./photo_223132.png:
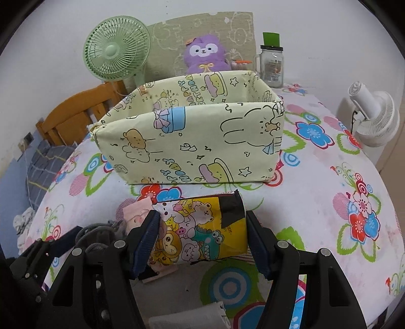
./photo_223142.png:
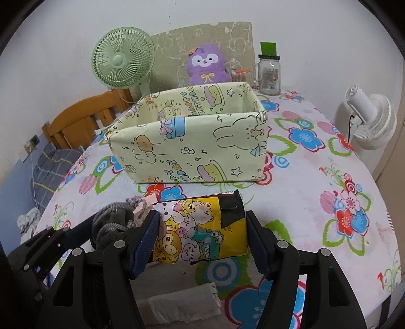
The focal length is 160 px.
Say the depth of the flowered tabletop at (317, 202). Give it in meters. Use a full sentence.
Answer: The distance between the lens and the flowered tabletop at (317, 202) is 0.159 meters.
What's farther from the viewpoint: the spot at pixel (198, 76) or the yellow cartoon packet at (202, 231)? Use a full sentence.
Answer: Comparing the yellow cartoon packet at (202, 231) and the spot at pixel (198, 76), the more distant object is the spot at pixel (198, 76).
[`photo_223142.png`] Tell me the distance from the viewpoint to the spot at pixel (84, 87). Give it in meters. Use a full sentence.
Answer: The depth of the spot at pixel (84, 87) is 0.563 meters.
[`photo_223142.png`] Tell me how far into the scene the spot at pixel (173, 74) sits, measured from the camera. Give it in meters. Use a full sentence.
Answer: The spot at pixel (173, 74) lies at roughly 0.541 meters from the camera.
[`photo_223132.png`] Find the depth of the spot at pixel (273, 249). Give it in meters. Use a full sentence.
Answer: The distance between the lens and the spot at pixel (273, 249) is 0.069 meters.
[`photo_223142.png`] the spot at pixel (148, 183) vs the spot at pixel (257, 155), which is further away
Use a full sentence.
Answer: Between the spot at pixel (148, 183) and the spot at pixel (257, 155), the more distant from the lens is the spot at pixel (148, 183).
